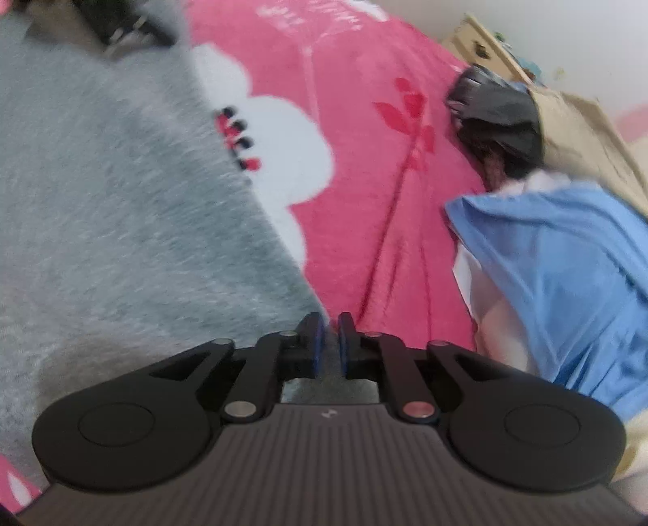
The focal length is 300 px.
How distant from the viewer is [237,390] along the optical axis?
0.06 metres

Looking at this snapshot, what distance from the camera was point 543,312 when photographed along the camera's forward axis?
166 mm

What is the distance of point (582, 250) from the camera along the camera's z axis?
0.17 meters

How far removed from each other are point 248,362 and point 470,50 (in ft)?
3.86

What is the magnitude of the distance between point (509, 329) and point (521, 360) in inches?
0.99

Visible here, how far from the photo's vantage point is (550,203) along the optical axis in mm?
182

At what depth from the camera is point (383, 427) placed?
0.05 m

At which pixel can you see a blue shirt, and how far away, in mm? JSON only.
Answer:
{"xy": [567, 275], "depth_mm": 166}

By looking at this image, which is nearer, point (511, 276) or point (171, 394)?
point (171, 394)

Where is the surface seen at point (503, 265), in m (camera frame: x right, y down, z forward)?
(0.120, 0.003, 0.184)

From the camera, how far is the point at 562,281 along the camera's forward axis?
0.544 ft

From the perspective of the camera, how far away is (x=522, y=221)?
18.4 centimetres

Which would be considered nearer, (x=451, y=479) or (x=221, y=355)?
(x=451, y=479)

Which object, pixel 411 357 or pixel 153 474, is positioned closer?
pixel 153 474

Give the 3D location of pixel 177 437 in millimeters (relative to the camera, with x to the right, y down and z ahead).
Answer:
(-27, 32, 42)

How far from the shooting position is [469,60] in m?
0.81

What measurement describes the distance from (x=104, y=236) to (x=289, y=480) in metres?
0.12

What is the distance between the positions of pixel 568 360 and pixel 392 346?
0.569 ft
